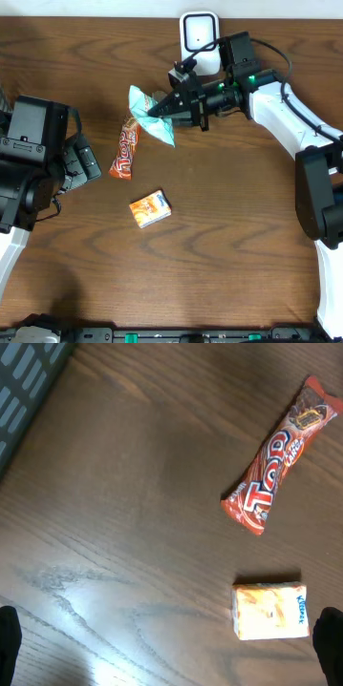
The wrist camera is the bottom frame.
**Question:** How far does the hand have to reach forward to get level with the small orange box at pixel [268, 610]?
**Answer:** 0.164 meters.

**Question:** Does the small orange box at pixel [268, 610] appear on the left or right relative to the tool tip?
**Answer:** Right, that's it.

